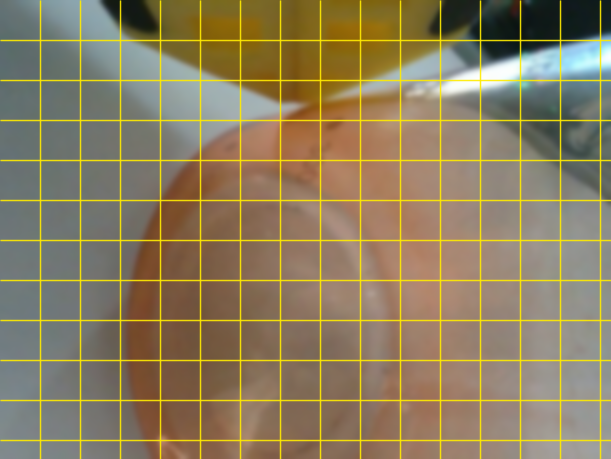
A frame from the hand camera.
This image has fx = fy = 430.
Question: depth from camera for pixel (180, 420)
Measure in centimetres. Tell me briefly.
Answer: Approximately 9.9 cm.

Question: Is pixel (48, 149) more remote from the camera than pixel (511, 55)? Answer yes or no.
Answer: No.

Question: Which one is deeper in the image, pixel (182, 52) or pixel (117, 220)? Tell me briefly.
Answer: Pixel (117, 220) is deeper.

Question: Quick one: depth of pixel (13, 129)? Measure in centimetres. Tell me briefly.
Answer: About 8.1 cm.

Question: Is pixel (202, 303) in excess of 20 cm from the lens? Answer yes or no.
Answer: No.

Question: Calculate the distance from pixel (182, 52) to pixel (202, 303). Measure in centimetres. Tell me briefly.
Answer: Around 6.1 cm.

